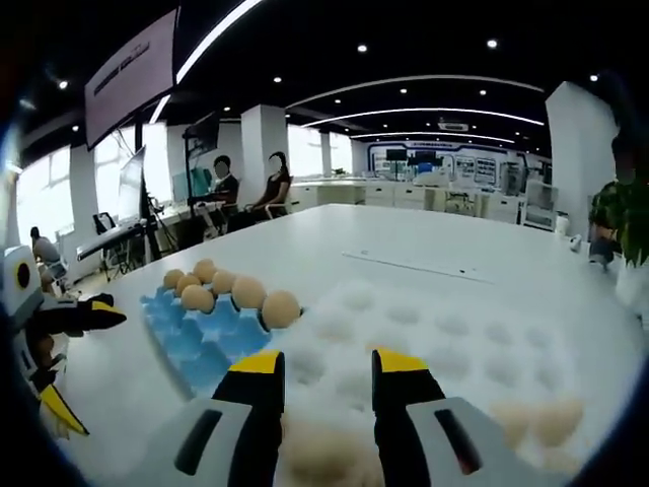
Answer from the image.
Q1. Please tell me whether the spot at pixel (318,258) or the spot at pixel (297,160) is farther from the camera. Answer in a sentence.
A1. That's the spot at pixel (297,160).

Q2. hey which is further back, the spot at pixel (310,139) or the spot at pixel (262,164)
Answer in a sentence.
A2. The spot at pixel (310,139) is farther.

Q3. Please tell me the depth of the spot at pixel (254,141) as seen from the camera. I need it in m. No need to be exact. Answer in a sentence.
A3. That's 3.9 meters.

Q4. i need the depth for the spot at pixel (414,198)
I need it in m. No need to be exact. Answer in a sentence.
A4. The depth is 2.4 meters.

